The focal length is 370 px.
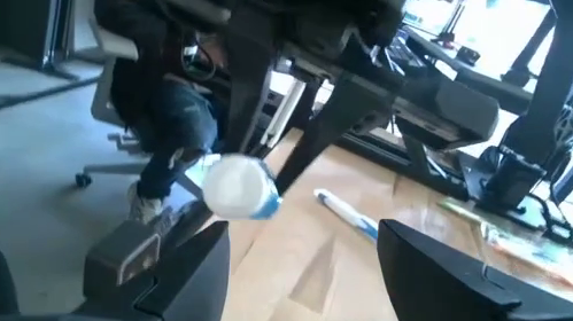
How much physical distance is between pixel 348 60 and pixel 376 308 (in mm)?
243

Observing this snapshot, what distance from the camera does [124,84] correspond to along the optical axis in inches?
45.96

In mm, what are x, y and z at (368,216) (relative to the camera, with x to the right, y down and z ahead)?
(102, 70, 469)

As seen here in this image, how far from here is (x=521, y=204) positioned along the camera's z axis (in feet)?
1.98

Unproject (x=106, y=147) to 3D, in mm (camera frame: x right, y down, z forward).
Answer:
(-876, -64, 1774)

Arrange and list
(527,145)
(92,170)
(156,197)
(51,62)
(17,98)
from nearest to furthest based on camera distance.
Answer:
1. (527,145)
2. (156,197)
3. (92,170)
4. (17,98)
5. (51,62)

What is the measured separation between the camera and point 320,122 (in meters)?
0.18

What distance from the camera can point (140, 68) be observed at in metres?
1.11

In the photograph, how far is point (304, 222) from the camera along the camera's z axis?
0.41m

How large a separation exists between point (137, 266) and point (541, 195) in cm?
62.5

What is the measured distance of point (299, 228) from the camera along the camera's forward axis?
39.9 centimetres

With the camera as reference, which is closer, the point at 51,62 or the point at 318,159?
the point at 318,159

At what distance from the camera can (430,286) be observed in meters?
0.08

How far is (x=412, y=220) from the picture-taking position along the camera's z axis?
49.5cm

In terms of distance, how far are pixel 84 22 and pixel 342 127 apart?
2.80 m

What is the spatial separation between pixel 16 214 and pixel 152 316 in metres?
1.55

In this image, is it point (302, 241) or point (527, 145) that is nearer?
point (302, 241)

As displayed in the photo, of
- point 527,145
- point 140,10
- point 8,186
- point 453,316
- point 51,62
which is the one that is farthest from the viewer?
point 51,62

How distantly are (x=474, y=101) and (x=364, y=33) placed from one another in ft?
0.20

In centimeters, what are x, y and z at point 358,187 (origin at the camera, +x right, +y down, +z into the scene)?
(10.1, 3.8, 52.7)

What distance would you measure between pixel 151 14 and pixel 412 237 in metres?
1.01

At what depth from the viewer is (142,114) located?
3.799 ft

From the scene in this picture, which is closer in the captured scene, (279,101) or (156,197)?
(279,101)
